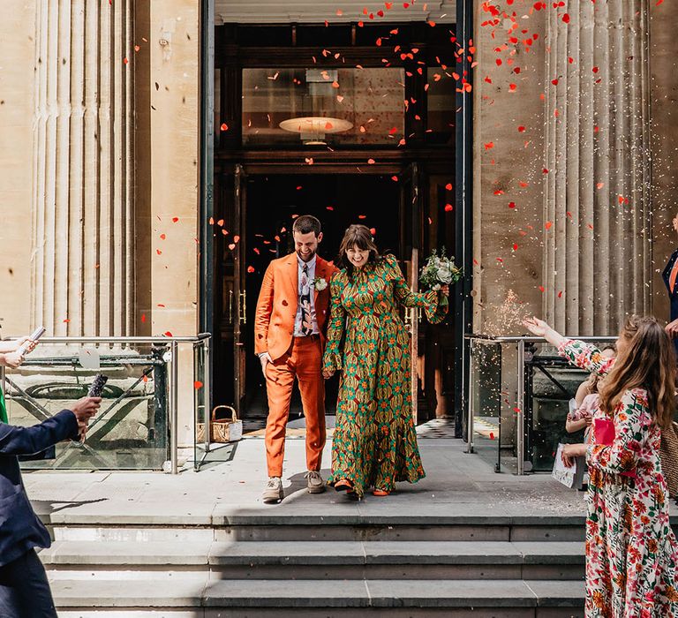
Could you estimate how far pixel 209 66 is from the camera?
7941 millimetres

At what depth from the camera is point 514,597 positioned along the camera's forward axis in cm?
457

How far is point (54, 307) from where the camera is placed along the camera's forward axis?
7246mm

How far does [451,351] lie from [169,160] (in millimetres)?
4440

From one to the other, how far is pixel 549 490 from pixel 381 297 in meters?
2.00

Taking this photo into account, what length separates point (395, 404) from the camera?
18.9 ft

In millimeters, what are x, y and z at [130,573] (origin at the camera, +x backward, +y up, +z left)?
(-4836, -1681, 1327)

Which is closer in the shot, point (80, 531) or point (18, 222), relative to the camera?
point (80, 531)

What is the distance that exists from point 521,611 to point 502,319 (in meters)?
3.78

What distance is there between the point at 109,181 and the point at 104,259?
76 cm

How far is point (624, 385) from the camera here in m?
3.59

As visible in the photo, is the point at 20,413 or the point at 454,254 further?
the point at 454,254

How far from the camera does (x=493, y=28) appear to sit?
25.8ft

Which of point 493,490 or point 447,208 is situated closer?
point 493,490

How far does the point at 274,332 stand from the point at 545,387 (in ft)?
8.06

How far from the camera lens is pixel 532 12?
25.5 feet

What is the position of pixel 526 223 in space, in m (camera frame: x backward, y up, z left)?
(-7.86, 0.88, -1.94)

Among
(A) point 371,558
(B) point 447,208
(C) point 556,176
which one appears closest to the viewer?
(A) point 371,558

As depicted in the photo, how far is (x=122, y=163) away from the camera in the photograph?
751cm

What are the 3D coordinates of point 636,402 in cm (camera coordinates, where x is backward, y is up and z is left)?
(-357, -44, -140)

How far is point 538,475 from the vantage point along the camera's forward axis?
254 inches

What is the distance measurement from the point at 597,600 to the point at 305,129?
7.62 metres

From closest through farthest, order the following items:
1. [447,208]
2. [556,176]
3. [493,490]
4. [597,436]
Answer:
[597,436] → [493,490] → [556,176] → [447,208]
